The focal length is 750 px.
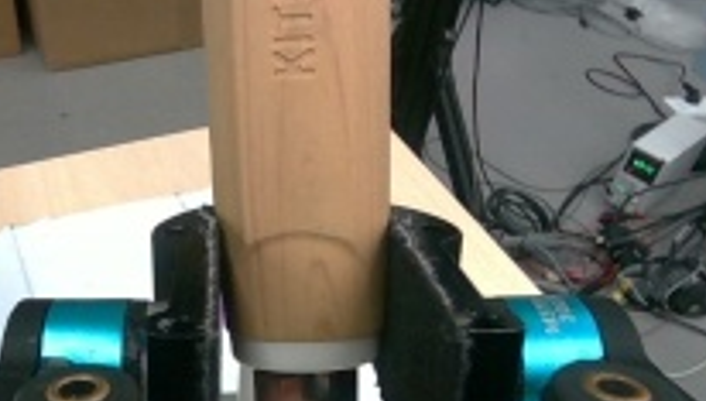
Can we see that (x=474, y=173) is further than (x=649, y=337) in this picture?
Yes

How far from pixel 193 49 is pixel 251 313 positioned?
2052mm

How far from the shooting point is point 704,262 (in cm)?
159.6

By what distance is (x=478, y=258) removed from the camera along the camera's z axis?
588 millimetres

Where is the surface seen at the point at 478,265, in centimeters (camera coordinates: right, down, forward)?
(9.1, 5.0, 58.3)

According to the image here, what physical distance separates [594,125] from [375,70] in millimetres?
1992

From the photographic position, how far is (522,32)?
91.57 inches

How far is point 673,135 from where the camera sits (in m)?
1.671

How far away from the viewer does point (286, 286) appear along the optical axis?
3.62 inches

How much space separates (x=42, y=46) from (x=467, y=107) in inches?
43.17

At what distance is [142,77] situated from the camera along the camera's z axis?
6.319 ft

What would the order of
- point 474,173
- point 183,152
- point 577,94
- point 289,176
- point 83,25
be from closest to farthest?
point 289,176, point 183,152, point 474,173, point 83,25, point 577,94

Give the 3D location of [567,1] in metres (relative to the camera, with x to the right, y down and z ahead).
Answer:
(0.650, -0.617, 2.515)

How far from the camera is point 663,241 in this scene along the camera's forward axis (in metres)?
1.600

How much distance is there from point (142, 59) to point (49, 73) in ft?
0.823

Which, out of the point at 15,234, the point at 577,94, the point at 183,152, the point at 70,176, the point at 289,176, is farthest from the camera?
the point at 577,94

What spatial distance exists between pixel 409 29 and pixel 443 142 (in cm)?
27.0

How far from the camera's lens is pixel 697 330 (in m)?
1.482

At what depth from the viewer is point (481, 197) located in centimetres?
166.3

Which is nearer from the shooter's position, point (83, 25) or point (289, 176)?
point (289, 176)

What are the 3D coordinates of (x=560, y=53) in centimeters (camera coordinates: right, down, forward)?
(56.6, -41.1, 225.2)

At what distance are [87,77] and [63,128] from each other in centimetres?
23.3
